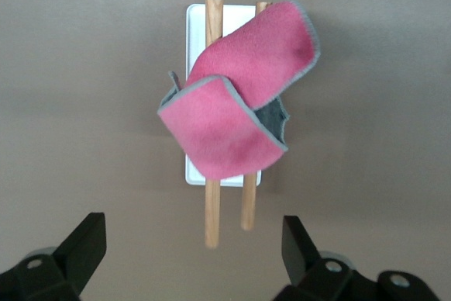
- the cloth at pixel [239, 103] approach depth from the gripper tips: 8.8 cm
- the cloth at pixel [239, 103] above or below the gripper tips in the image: above
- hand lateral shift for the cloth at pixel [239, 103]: right: 3.1 cm
